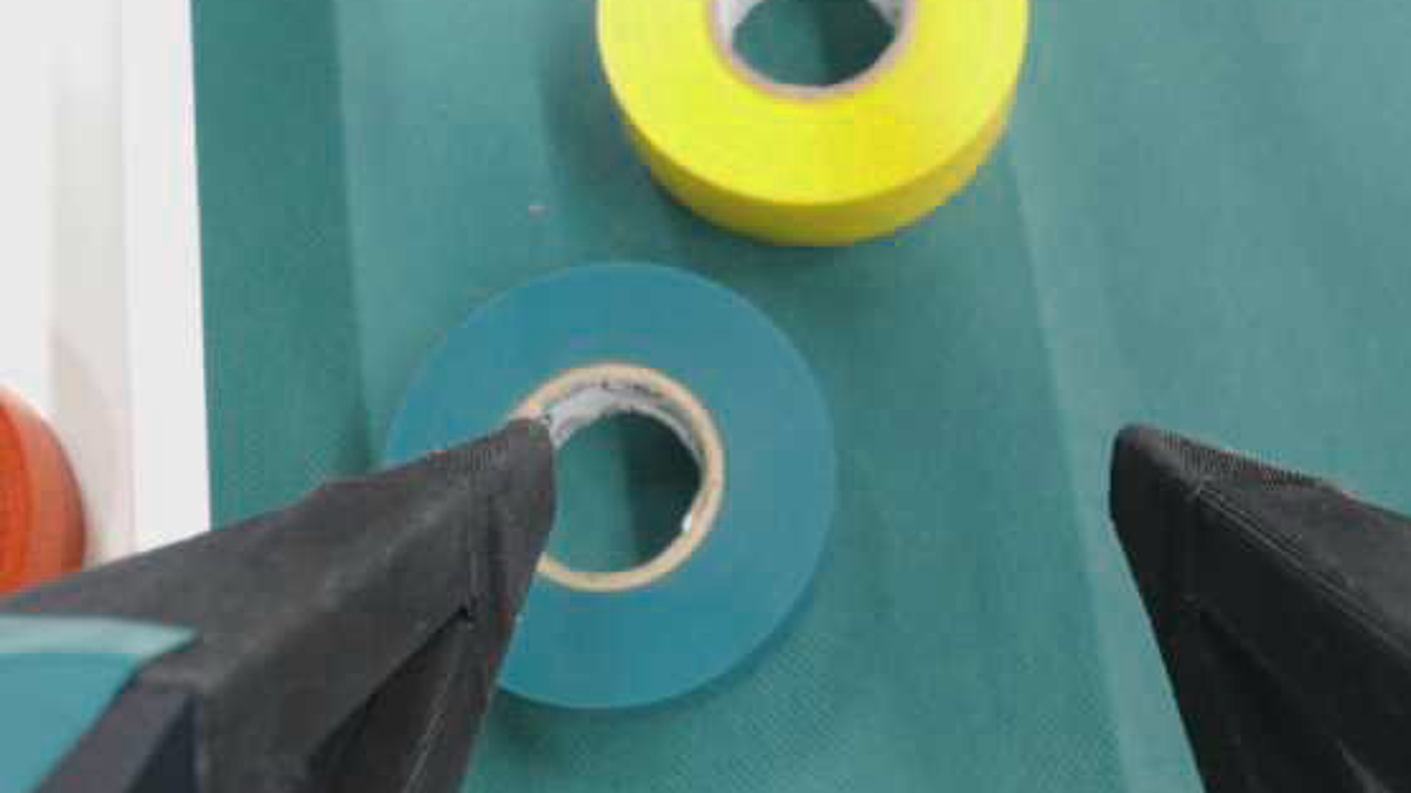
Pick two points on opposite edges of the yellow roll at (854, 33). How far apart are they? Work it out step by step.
Actual size ≈ 7.3 cm
Endpoints: (598, 33), (1025, 33)
Apparent size = 1025 − 598 = 427 px
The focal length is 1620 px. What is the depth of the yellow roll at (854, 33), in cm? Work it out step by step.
Distance = focal length × actual size ÷ apparent size = 1620 × 7.3 ÷ 427 = 27.7 cm
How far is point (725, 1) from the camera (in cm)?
28.7
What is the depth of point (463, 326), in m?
0.265
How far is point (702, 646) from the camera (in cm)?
24.6
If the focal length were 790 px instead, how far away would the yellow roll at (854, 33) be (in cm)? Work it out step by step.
Distance = focal length × actual size ÷ apparent size = 790 × 7.3 ÷ 427 = 13.5 cm
